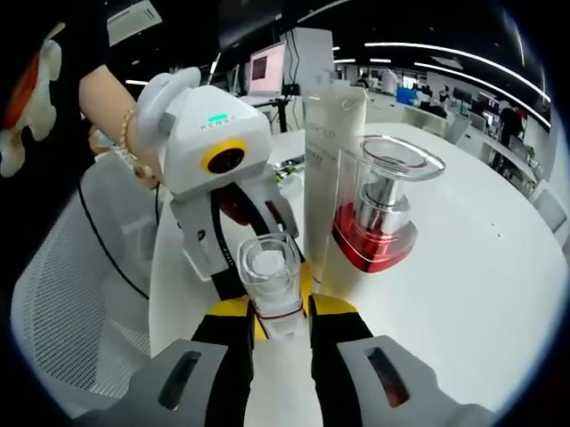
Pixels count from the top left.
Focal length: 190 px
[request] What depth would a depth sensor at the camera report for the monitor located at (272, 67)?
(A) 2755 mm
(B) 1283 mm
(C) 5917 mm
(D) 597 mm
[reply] (D) 597 mm
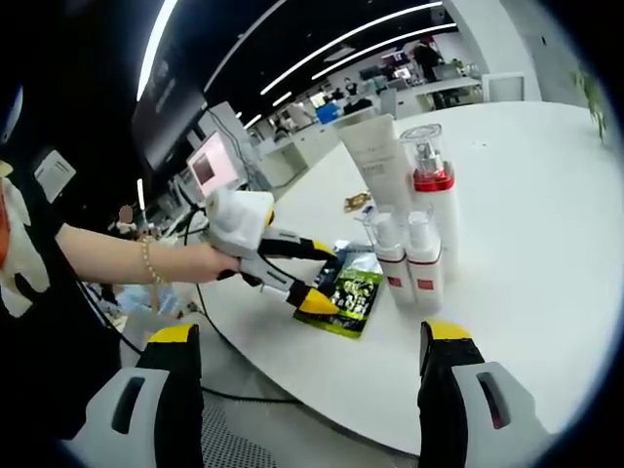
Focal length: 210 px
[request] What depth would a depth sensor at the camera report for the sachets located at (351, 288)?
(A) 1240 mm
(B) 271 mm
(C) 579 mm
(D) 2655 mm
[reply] (B) 271 mm
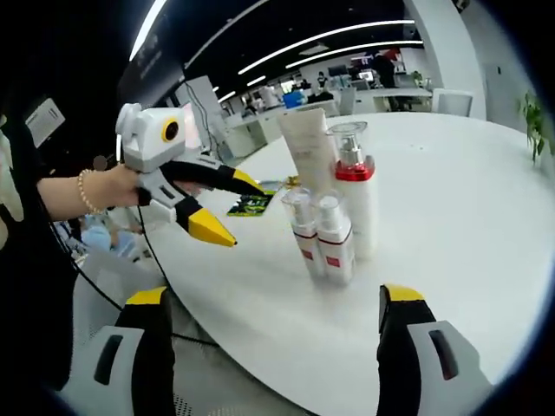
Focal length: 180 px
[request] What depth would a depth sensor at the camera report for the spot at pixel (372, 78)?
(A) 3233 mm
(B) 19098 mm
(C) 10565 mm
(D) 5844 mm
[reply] (A) 3233 mm
